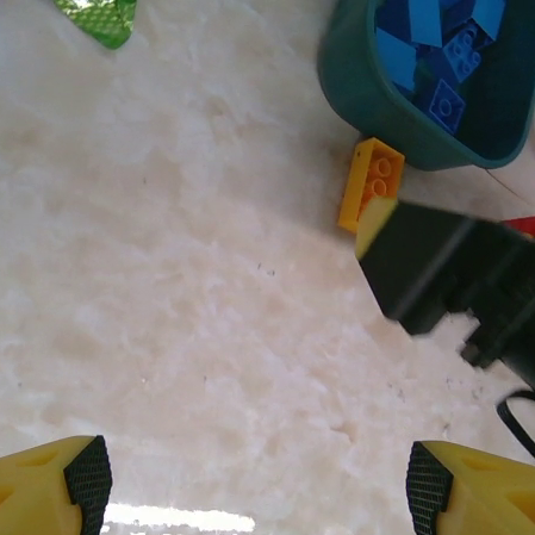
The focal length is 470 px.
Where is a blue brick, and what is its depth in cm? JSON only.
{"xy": [397, 54], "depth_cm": 32.1}
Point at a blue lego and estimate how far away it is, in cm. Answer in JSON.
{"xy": [439, 101], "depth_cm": 35.8}
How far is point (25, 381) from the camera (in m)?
0.241
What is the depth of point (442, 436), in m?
0.394
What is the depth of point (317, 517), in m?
0.331
